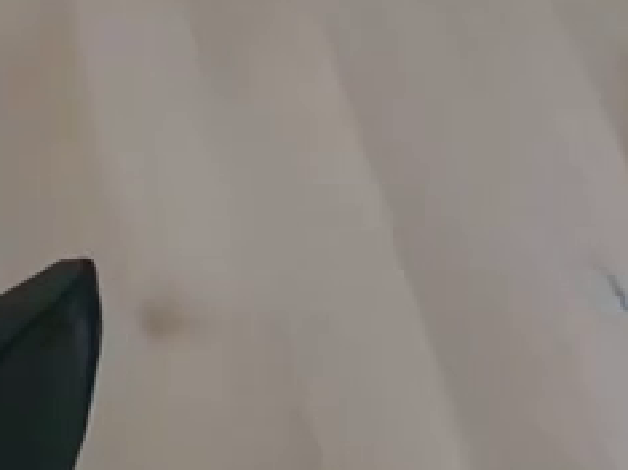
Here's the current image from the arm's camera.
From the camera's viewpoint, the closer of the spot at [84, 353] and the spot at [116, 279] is the spot at [84, 353].
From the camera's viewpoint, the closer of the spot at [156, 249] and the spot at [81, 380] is the spot at [81, 380].
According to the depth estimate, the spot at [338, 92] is 33.6 cm from the camera.
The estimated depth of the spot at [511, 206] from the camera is 32.3 cm.
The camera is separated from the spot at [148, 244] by 32.0 cm.
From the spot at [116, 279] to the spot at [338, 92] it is 10.9 cm.
